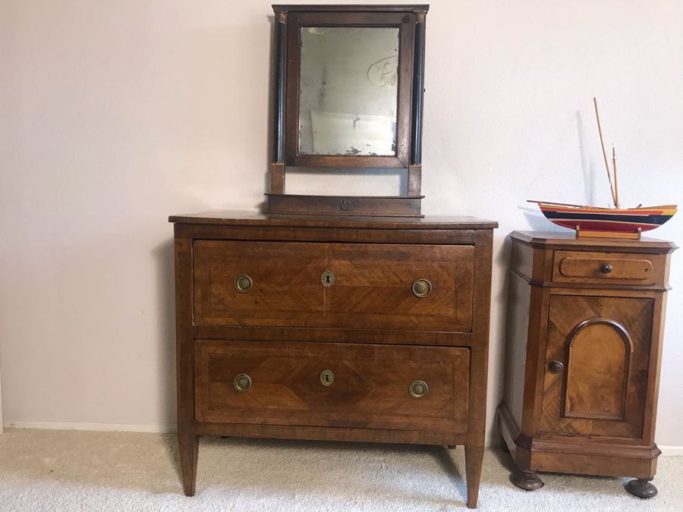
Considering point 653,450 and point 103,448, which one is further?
point 103,448

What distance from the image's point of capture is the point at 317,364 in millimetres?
1604

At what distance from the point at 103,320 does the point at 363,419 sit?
3.98 feet

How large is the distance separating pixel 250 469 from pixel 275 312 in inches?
26.6

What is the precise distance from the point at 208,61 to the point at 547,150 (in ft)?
4.47

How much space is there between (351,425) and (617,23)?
1.74m

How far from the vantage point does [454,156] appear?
2.00 m

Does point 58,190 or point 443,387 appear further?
point 58,190

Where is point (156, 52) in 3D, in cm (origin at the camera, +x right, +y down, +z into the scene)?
(-73, -80, 201)

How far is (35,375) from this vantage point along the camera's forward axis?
2.18 meters

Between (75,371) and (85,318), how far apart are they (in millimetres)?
239

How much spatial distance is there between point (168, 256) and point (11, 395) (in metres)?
0.93

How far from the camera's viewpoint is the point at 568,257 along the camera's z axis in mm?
1633

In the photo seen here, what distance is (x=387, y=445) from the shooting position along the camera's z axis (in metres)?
2.04

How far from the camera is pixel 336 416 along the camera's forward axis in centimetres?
162

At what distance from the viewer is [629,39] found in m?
1.91

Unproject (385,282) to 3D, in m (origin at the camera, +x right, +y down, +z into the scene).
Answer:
(0.13, 0.08, 1.55)

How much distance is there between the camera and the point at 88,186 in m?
2.08

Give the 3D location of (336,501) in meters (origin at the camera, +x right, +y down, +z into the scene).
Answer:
(-0.02, 0.81, 1.69)

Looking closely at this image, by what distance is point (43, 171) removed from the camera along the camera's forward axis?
2.08 metres

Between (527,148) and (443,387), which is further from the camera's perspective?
(527,148)
